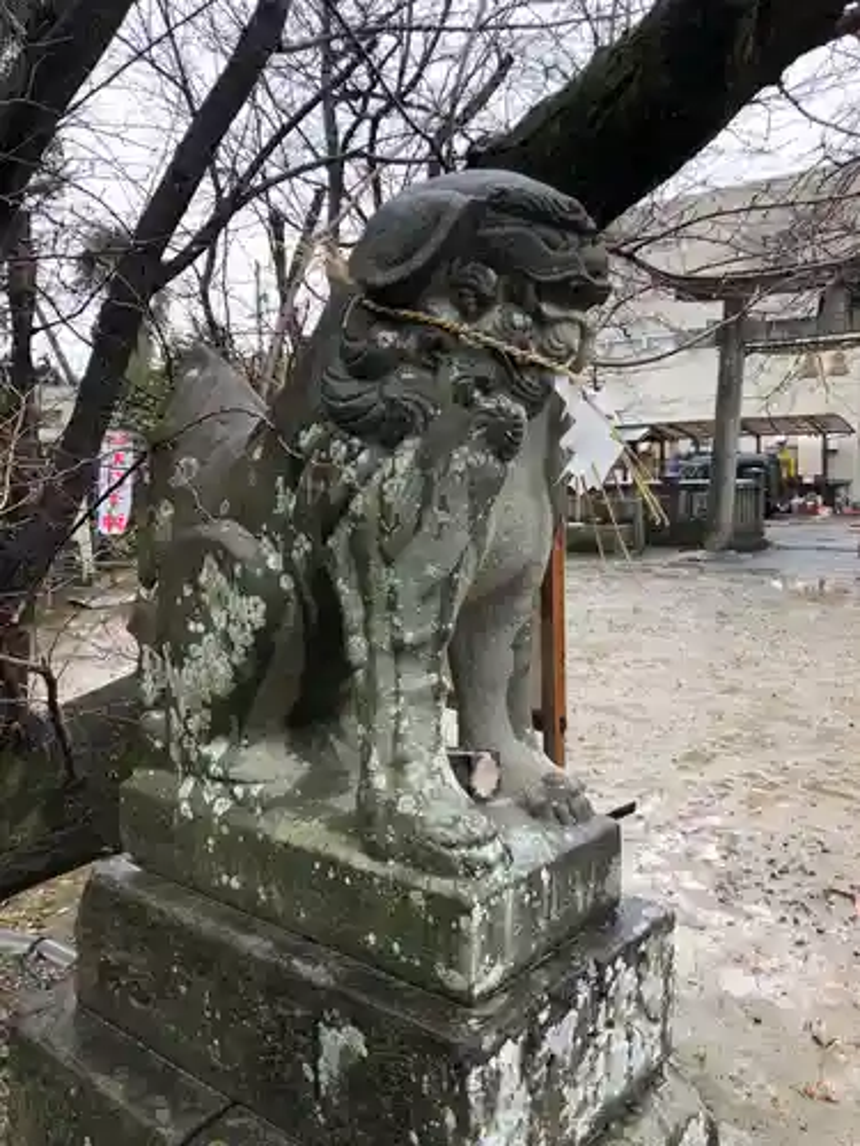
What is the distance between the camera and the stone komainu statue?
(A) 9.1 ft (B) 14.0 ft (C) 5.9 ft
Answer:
(C) 5.9 ft
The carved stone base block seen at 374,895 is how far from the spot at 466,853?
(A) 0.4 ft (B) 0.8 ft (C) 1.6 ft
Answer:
(A) 0.4 ft
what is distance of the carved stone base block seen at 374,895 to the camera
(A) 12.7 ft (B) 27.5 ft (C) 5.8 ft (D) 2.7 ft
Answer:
(C) 5.8 ft
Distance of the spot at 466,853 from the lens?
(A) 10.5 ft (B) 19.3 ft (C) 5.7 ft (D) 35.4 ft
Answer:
(C) 5.7 ft
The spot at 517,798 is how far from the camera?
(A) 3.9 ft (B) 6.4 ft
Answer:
(B) 6.4 ft
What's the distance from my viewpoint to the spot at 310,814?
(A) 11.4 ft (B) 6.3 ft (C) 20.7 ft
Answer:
(B) 6.3 ft
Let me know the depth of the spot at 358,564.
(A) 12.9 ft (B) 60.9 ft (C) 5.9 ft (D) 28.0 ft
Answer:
(C) 5.9 ft
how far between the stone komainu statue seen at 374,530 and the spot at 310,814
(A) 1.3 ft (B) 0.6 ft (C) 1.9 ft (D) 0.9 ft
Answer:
(A) 1.3 ft
